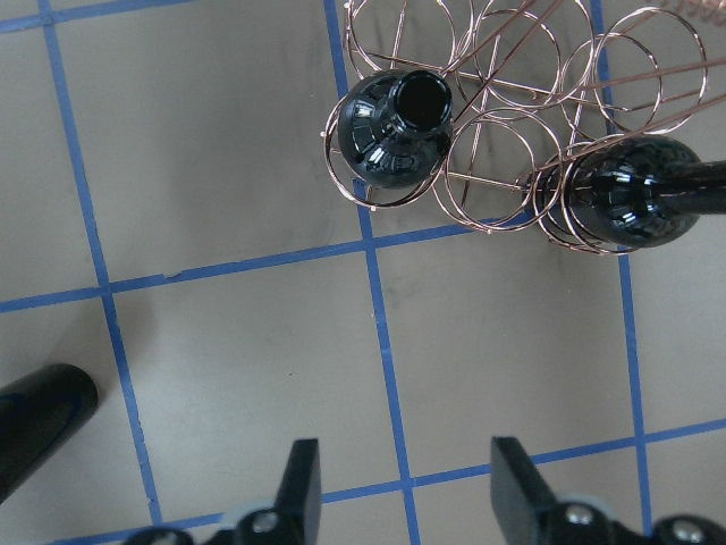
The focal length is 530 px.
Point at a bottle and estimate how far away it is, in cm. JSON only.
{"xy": [394, 119], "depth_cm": 23.0}
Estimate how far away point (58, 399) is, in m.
0.431
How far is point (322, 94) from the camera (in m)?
0.468
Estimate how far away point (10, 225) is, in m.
0.468
